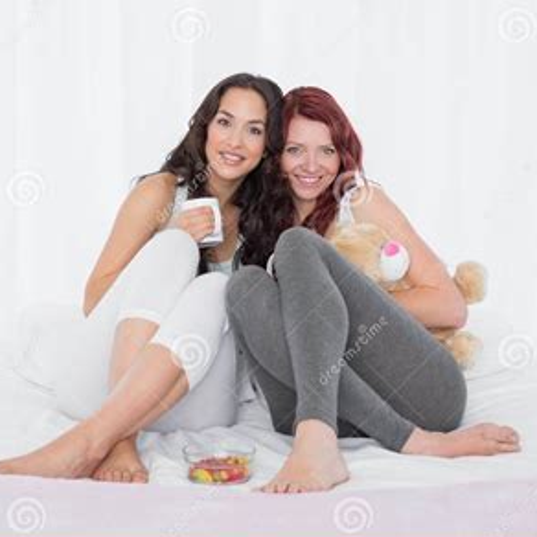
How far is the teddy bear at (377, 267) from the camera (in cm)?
204.7
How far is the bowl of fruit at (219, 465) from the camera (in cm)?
168.1
